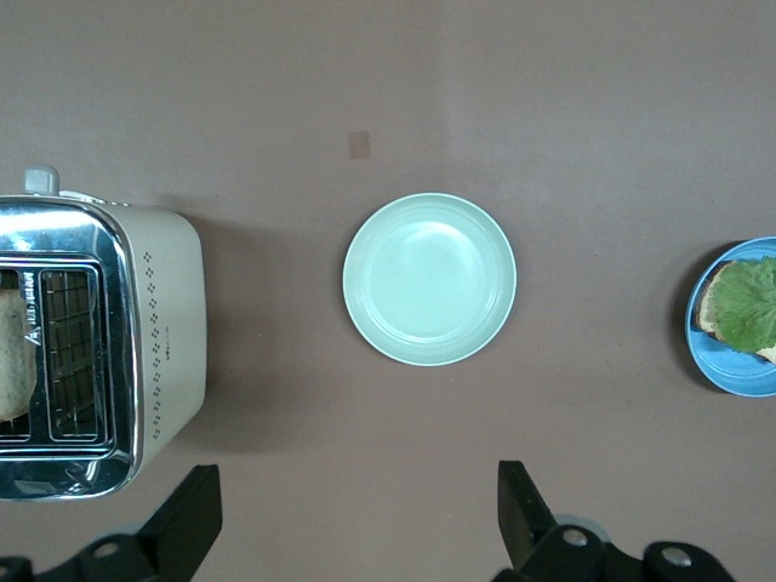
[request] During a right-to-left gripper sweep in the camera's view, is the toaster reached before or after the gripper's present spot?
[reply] after
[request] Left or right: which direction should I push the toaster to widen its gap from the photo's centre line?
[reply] left
